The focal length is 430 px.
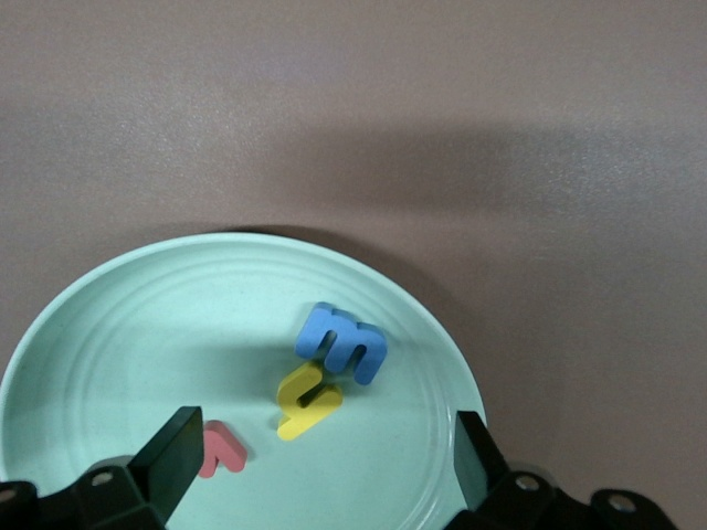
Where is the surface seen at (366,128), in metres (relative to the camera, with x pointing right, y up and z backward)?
(0.004, 0.056, -0.169)

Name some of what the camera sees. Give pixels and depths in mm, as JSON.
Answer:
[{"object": "red letter", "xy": [224, 447], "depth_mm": 191}, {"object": "green plate", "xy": [145, 331], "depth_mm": 182}]

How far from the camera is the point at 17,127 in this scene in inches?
6.50

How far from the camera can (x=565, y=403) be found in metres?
0.203

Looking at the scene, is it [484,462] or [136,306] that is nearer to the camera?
[484,462]

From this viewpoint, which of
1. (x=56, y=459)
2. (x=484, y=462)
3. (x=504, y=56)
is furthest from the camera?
(x=56, y=459)

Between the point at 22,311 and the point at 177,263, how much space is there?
79mm

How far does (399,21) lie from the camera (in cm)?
16.0

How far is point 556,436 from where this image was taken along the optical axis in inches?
8.15

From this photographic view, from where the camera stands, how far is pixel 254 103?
165 mm

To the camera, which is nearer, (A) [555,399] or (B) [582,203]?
(B) [582,203]

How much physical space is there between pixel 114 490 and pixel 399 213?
0.131 meters

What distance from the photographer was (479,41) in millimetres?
162

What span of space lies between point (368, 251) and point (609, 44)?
12.3cm

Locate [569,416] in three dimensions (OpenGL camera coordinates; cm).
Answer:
(10.2, -7.1, -20.4)

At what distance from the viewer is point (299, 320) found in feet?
0.602

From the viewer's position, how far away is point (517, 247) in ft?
0.599

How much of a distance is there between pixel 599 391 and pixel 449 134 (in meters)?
0.140
